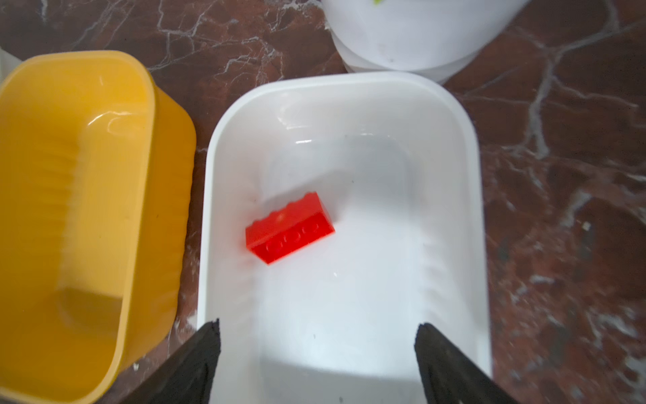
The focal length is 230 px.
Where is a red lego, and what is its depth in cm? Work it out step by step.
Pixel: (297, 225)
Edges: (248, 249), (325, 210)
Apparent size = sqrt((325 - 248)^2 + (249 - 210)^2) = 86 px
True size ≈ 6.3 cm
Distance from the camera = focal length * true size / apparent size = 230 * 6.3 / 86 = 16.8 cm
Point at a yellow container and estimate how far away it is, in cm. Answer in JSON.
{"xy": [97, 136], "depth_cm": 24.5}
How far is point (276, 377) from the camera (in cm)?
19.0
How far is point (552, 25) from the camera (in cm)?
18.3
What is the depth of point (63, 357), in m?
0.192
